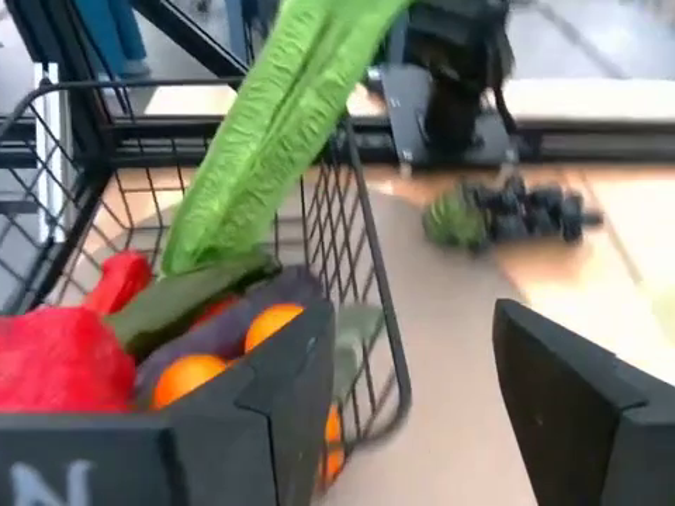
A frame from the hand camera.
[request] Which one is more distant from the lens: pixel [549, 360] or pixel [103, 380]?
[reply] Pixel [103, 380].
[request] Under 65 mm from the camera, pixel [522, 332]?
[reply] No.
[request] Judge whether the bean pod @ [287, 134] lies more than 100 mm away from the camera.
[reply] Yes.
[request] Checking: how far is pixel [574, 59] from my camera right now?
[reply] Approx. 2673 mm.
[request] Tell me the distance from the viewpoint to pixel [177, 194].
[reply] Approx. 444 mm.
